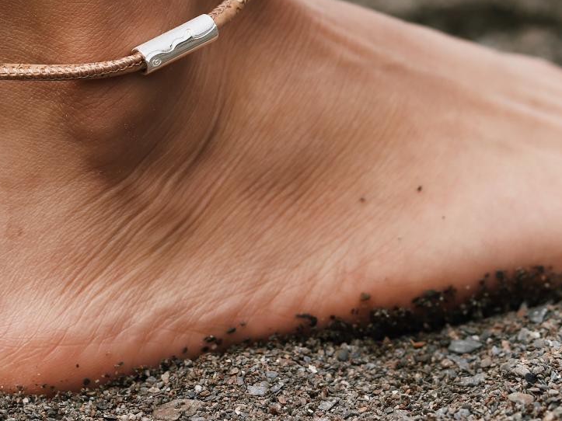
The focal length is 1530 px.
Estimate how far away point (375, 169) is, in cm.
38.2
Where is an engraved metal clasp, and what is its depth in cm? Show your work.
Pixel: (177, 42)
Endpoints: (144, 59), (214, 23)
Size in pixels = √((214 − 144)² + (59 − 23)²) = 79 px
Actual size ≈ 1.7 cm
Distance from the camera = focal length × actual size / size in pixels = 1530 × 1.7 / 79 = 32.9 cm
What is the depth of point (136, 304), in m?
0.346
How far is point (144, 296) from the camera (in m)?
0.348
